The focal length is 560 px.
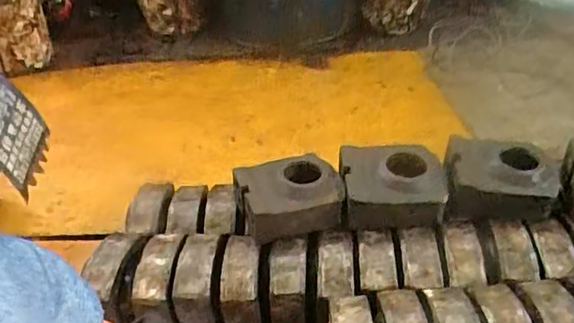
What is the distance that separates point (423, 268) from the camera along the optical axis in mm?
927

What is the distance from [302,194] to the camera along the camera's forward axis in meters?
1.00

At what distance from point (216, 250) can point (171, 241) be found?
0.09m

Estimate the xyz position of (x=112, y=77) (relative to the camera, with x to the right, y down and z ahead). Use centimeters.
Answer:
(-65.7, -31.7, 209.5)

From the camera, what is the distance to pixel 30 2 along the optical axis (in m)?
2.01

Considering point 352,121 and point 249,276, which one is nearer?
point 249,276

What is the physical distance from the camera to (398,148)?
106.1 cm

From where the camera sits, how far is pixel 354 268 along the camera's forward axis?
930 mm

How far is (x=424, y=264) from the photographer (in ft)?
3.06

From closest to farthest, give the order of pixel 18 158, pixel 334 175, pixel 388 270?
pixel 388 270, pixel 334 175, pixel 18 158

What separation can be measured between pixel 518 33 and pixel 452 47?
28.9cm

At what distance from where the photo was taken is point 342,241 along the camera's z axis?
96.8 cm

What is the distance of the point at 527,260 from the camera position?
926mm

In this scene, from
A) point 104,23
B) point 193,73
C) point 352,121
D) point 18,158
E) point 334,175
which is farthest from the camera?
point 104,23

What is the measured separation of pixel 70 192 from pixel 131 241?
572mm

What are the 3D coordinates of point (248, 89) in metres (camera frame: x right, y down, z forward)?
(-0.124, -0.229, 1.772)

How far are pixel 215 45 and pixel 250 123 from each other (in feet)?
2.15

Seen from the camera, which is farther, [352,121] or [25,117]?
[352,121]

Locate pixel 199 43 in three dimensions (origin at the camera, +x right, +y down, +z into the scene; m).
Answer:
(-0.349, -0.472, 2.223)

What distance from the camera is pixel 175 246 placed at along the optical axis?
1.01 metres

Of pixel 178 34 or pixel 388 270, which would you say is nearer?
pixel 388 270

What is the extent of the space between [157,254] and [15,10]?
1.46 metres

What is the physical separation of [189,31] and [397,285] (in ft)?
5.29
